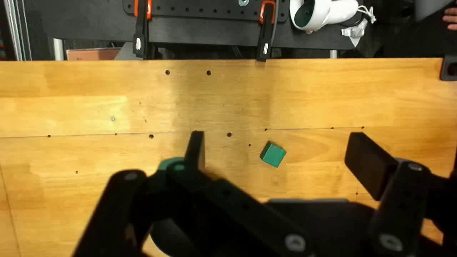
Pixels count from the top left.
Tell me the width of the green block near (273, 152) in the real world. Report lengths in inches. Just the number.
Answer:
2
